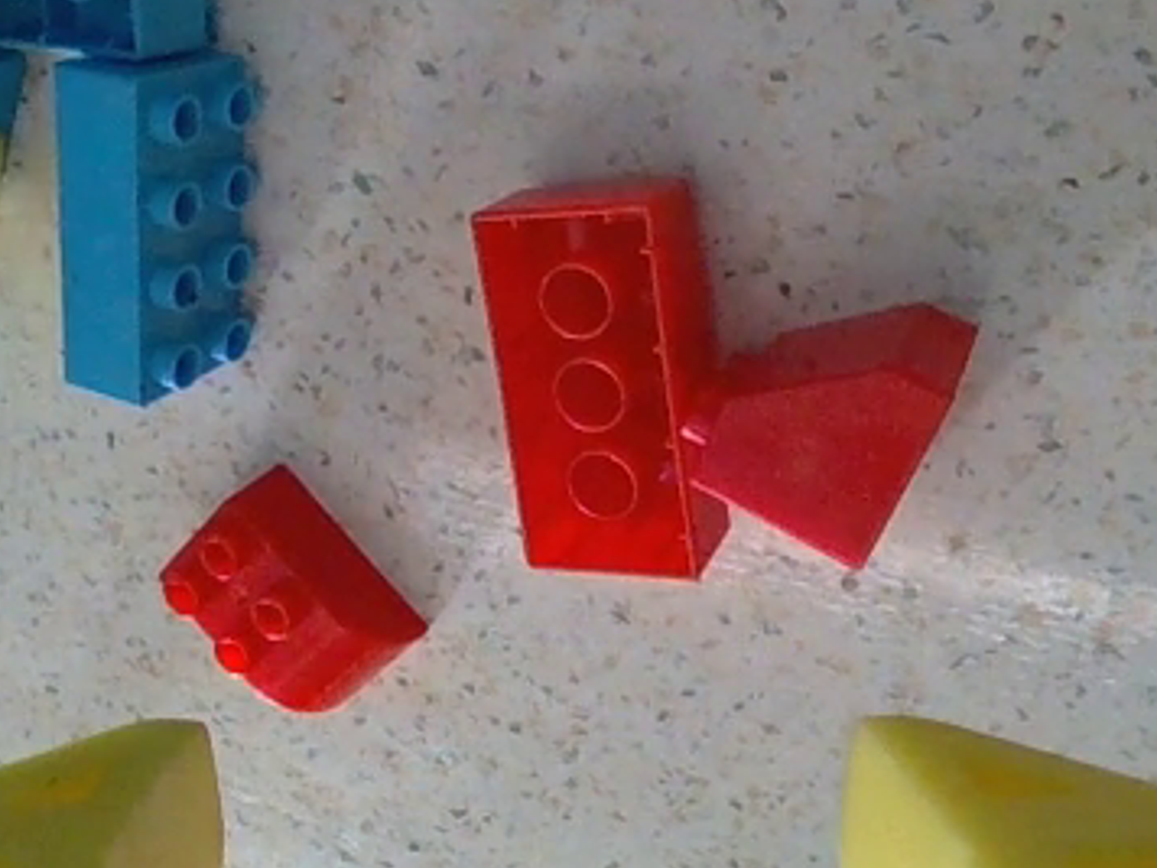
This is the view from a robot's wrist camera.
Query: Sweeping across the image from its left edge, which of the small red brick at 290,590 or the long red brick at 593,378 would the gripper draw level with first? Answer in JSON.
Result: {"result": "the small red brick"}
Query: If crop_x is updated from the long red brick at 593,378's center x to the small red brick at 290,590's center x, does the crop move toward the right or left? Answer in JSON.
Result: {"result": "left"}
